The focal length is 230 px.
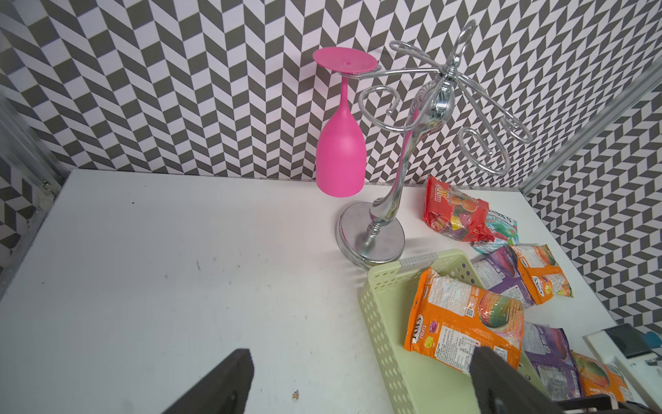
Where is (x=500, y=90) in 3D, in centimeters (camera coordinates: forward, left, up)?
(47.7, -30.5, 25.4)

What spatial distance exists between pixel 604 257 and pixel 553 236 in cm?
13.1

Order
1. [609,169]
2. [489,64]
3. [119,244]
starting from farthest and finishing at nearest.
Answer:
[609,169], [489,64], [119,244]

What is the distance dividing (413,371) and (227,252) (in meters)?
0.358

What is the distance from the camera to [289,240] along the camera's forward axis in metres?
0.440

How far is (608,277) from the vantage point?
633mm

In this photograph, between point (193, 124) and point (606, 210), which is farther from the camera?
point (606, 210)

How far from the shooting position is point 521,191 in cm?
82.5

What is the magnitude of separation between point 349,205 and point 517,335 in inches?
14.59

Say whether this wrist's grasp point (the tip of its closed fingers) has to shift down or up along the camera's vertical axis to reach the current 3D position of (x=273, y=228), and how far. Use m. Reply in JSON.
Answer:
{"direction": "up", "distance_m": 0.038}

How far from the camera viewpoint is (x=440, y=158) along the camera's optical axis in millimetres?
591

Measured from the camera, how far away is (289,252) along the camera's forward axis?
426 millimetres

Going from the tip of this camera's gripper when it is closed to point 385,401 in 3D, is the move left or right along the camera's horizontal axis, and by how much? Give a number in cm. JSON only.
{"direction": "right", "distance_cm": 4.9}

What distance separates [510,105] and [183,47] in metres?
0.612

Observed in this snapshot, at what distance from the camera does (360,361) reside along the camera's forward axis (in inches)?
14.06

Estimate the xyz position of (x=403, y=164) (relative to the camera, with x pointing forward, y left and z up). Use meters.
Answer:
(0.338, -0.077, 0.078)

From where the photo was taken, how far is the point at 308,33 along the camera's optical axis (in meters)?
0.326

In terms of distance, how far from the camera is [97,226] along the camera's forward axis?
35.9 cm

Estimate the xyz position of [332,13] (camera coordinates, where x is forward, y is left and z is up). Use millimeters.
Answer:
(316, 25, 266)

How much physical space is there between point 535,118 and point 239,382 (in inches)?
29.39

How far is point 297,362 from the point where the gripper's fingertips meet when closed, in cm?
28.6

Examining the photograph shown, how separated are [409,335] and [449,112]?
32.0 centimetres

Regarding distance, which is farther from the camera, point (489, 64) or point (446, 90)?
point (489, 64)

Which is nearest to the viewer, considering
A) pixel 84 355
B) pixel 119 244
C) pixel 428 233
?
pixel 84 355

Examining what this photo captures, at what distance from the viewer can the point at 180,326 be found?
318mm

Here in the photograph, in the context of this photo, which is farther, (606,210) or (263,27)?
(606,210)

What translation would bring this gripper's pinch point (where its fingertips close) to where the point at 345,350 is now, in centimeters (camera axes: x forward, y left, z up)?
(26.5, 1.0, -13.6)
